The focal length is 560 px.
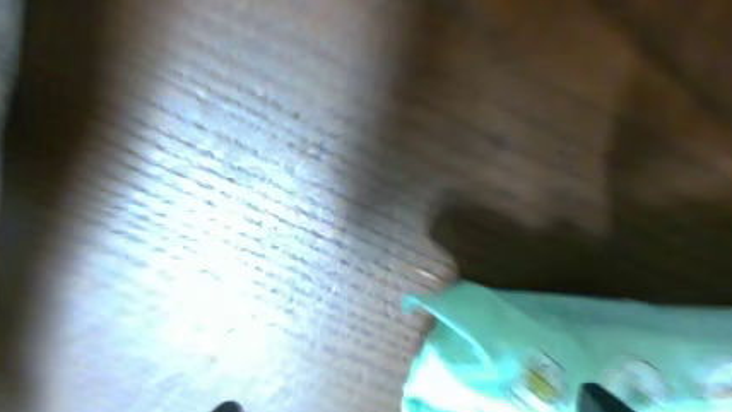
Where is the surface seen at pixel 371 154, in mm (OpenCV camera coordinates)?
(2, -11, 118)

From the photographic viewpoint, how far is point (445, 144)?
0.382 ft

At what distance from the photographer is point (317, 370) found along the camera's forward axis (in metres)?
0.14

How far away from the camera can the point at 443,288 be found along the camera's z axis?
0.420 ft

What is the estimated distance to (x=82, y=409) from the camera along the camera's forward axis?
0.487ft

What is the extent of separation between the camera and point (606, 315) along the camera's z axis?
12.1 cm

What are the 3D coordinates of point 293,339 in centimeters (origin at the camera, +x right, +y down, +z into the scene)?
(-1.8, 3.3, 13.7)

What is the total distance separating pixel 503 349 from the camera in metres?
0.11

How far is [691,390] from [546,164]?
5.6 cm

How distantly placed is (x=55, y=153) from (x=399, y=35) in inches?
3.01

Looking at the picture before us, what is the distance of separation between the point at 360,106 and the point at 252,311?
0.185 feet

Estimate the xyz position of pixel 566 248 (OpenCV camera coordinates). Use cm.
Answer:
(4.6, 1.0, 12.4)

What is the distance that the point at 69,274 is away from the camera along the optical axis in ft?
0.43

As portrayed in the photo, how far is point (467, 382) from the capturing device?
0.12 meters

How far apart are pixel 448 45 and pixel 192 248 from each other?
0.07 metres

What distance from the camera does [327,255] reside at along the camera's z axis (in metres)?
0.13

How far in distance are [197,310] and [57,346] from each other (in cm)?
3.8

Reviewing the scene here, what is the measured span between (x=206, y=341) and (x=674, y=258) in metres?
0.11
